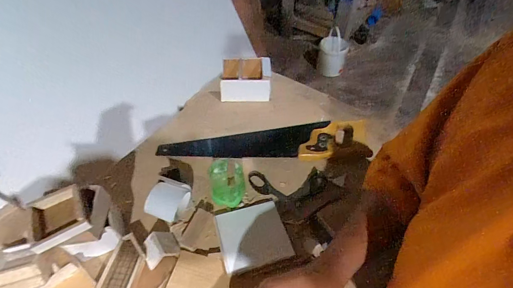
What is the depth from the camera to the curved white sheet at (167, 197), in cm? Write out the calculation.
Opposite edges: (176, 180), (160, 219)
Real size across the line of sight: about 6.9 cm
Size in the image = sqrt((176 - 160)^2 + (219 - 180)^2) = 42 px
Focal length: about 290 px
Depth = focal length * real size / size in the image = 290 * 6.9 / 42 = 47.6 cm
